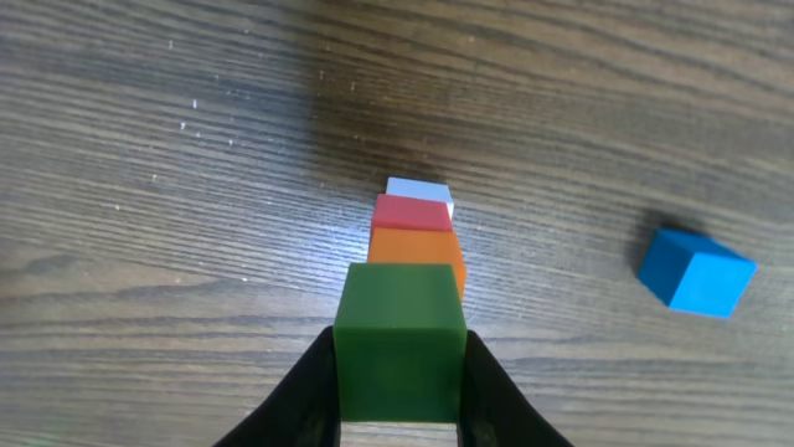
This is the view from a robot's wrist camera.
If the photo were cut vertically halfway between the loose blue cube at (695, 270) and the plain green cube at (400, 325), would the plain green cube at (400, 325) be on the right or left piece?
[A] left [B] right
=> A
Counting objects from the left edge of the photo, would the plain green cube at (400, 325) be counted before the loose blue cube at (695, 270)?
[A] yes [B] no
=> A
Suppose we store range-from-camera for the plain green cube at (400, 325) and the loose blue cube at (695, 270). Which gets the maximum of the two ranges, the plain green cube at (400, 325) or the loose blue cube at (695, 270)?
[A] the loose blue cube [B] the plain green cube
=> A
